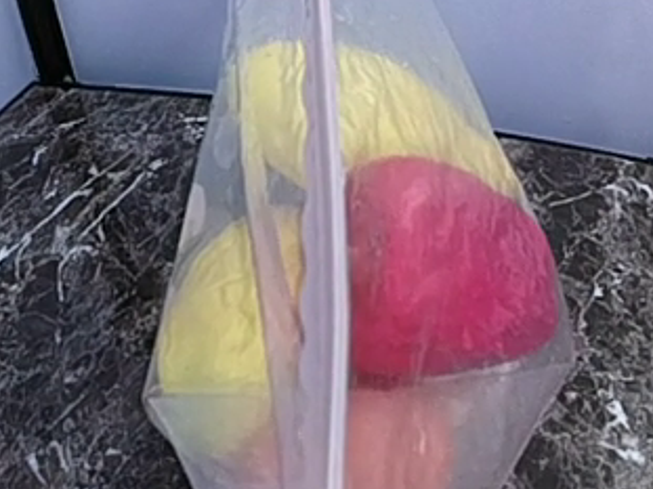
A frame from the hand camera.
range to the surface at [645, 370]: 40.2 cm
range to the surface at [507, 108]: 65.5 cm
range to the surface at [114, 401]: 40.8 cm
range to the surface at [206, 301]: 21.6 cm
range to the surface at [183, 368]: 21.0 cm
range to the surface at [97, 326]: 45.5 cm
